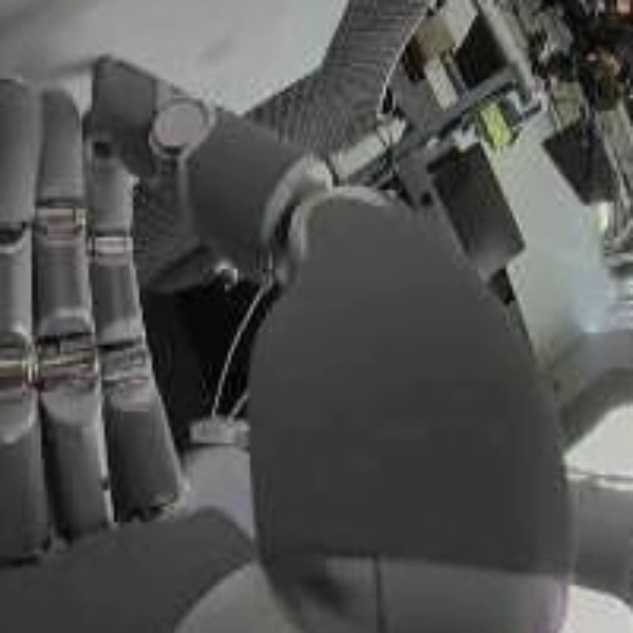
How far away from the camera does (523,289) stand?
3.418 metres

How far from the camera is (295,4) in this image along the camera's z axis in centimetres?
16.5

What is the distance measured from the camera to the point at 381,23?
0.886 ft

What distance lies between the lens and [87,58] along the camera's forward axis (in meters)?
0.101

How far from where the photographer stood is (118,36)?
0.103m

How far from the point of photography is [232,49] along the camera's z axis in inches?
6.28

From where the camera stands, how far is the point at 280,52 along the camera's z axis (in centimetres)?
20.1

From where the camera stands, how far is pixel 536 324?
3477mm

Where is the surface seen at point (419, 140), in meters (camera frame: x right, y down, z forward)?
(0.304, -0.385, 1.174)

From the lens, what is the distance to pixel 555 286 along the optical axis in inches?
130.82

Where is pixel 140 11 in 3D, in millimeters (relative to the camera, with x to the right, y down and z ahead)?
(-46, -70, 100)
